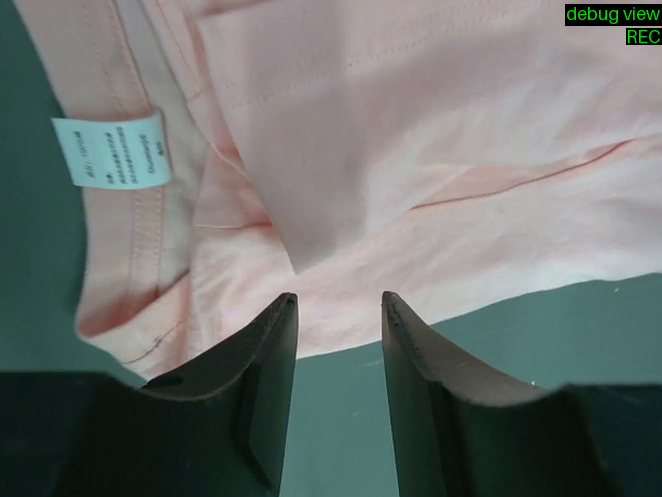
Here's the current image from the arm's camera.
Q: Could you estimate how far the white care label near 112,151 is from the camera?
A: Approximately 14.4 cm.
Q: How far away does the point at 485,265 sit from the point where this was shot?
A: I'd say 22.5 cm.
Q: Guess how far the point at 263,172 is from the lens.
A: Approximately 15.7 cm.
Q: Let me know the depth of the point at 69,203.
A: I'd estimate 15.7 cm.
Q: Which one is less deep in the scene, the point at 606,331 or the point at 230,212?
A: Going with the point at 230,212.
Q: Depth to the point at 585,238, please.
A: 23.9 cm.
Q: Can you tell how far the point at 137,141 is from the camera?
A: Estimated at 14.4 cm.
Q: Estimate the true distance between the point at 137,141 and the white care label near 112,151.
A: Close to 0.9 cm.
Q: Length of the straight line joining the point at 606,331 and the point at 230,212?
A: approx 28.7 cm
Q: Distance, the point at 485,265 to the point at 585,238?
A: Just about 6.7 cm.
